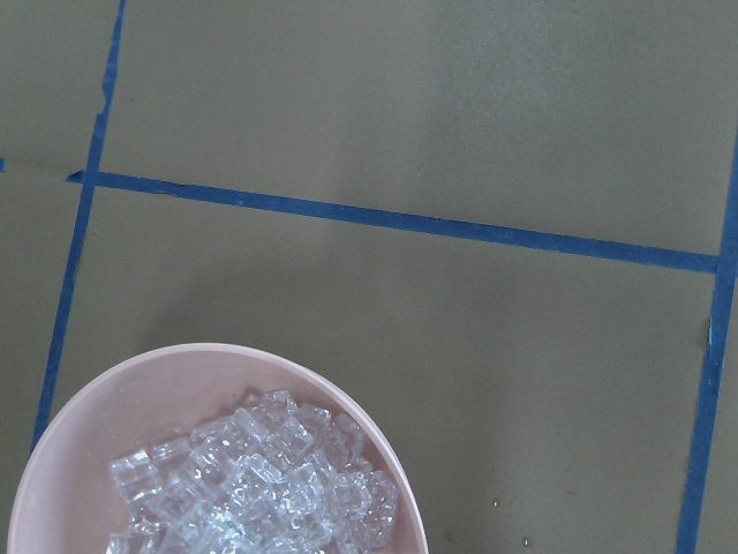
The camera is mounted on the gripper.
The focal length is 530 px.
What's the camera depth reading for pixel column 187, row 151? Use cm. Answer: Around 35.9cm.
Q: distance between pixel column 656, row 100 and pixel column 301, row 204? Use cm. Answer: Around 22.1cm.
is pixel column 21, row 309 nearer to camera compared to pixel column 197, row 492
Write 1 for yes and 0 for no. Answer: 0
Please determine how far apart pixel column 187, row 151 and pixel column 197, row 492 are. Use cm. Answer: Around 21.5cm.
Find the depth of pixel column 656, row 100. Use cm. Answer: Around 31.0cm.
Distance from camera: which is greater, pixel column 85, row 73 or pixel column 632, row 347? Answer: Pixel column 85, row 73.
